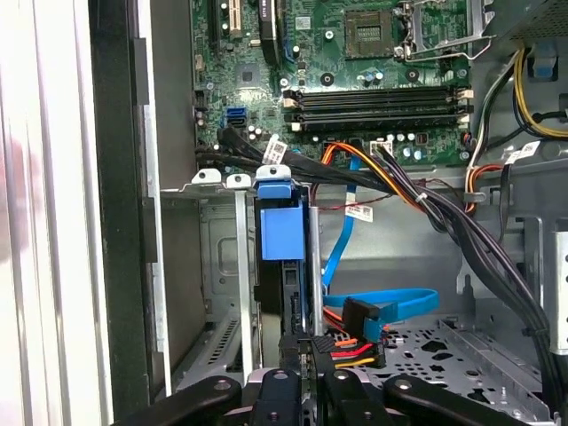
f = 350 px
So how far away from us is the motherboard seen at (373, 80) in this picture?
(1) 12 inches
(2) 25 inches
1
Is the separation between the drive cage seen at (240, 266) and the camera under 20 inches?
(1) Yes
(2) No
1
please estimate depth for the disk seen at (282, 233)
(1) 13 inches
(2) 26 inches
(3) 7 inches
3
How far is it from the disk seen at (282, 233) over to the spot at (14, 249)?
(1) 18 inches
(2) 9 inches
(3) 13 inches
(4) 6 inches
3
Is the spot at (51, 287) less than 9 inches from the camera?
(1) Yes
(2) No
2
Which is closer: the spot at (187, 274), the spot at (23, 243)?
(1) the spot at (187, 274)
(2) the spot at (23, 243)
1
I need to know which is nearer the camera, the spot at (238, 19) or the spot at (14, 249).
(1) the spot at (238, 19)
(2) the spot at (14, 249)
1
